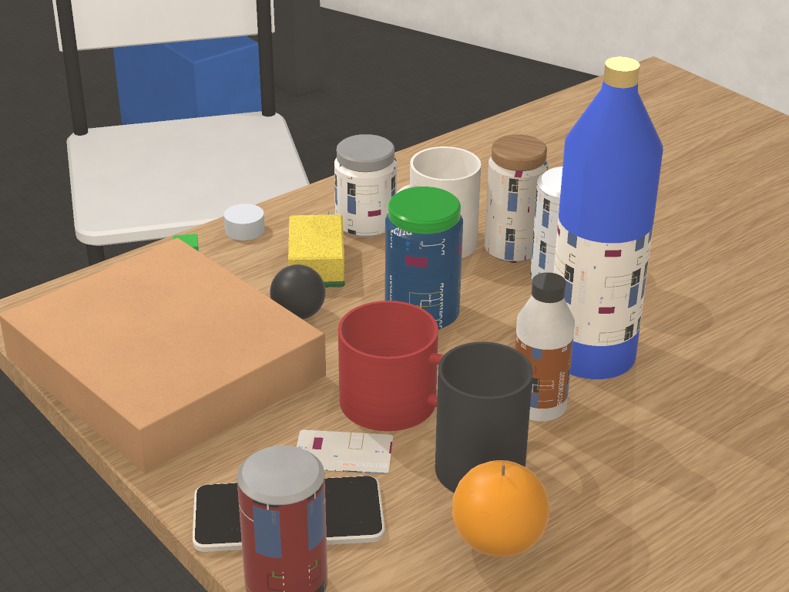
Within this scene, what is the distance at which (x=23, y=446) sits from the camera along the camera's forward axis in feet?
8.77

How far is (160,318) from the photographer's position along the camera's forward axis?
1.33m

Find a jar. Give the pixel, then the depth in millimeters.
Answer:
(364, 183), 1507 millimeters

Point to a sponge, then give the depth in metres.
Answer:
(318, 246), 1.465 metres

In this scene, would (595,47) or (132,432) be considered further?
(595,47)

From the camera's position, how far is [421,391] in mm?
1261

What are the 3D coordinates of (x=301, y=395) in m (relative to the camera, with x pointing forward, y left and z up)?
(1.313, 0.088, -0.095)

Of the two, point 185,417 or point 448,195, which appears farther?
point 448,195

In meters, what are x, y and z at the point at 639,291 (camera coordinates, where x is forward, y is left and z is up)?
(1.300, -0.230, 0.004)

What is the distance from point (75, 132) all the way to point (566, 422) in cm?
173.2

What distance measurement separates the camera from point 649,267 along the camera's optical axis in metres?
1.51

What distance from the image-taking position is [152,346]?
1.29m

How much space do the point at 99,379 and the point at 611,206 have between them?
1.593ft

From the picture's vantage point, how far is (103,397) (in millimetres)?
1227

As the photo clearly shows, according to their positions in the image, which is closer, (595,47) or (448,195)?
(448,195)

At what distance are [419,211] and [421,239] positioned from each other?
0.092 feet

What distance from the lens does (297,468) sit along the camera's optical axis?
104.3cm

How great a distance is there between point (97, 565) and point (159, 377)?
1.26 metres

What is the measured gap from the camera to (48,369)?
4.243 ft
